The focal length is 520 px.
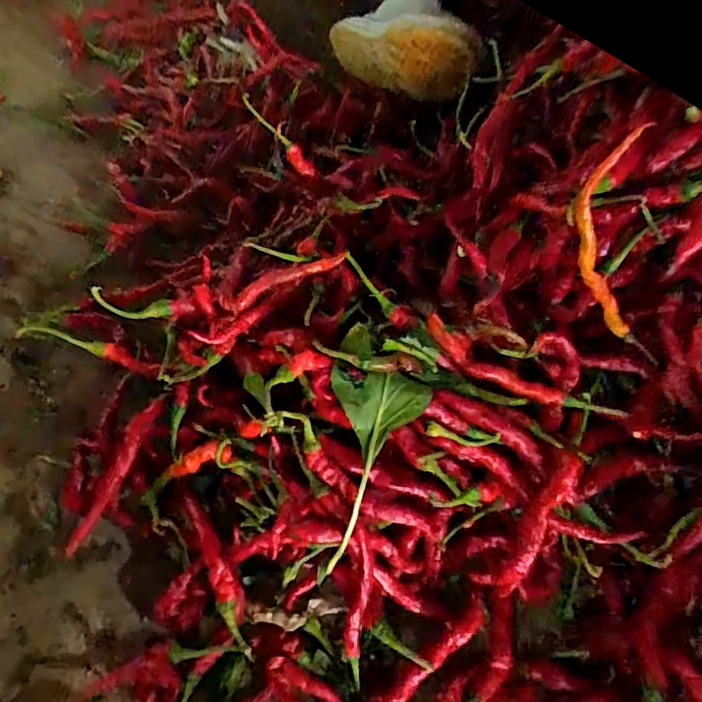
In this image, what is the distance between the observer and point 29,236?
0.542 m

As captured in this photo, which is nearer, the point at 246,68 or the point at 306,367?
the point at 306,367

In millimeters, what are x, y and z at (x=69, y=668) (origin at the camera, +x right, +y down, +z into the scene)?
(-179, 202, 331)

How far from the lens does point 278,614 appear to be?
0.330 m

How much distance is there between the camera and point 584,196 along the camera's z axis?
12.66 inches

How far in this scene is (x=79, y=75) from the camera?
2.203 ft

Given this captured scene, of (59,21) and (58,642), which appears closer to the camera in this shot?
(58,642)

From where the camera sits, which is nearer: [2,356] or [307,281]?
[307,281]

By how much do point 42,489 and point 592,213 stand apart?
0.434 metres

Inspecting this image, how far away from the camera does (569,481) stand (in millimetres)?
303

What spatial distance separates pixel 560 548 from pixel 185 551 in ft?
0.834

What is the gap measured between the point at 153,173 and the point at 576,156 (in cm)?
40.5

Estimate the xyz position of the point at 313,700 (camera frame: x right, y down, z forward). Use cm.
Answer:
(-2.2, 20.9, 31.2)

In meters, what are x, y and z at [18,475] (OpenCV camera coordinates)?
(-0.254, 0.095, 0.398)

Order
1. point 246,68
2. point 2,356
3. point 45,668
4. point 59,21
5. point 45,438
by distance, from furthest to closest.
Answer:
point 59,21 > point 246,68 > point 2,356 > point 45,438 > point 45,668

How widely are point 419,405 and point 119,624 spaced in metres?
0.246

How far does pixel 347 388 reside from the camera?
0.307 metres

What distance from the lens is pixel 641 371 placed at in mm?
352

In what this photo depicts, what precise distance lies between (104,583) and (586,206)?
404mm

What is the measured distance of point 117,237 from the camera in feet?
1.652

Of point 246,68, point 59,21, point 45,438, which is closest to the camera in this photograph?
point 45,438

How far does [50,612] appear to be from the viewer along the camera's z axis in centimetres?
35.0

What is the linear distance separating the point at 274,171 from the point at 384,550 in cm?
33.5
